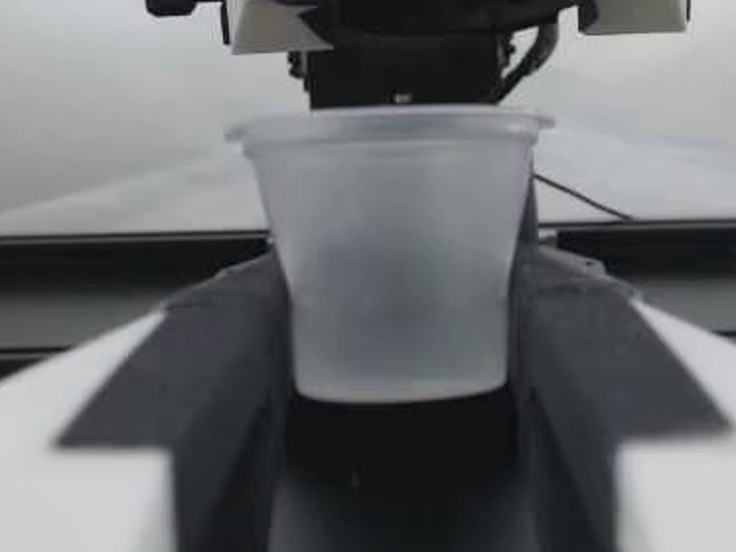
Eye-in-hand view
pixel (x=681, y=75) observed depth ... 85.2cm
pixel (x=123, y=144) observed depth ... 88.8cm
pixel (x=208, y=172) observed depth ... 90.3cm
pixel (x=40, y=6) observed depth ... 84.5cm
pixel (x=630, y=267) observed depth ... 71.0cm
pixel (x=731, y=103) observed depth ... 84.7cm
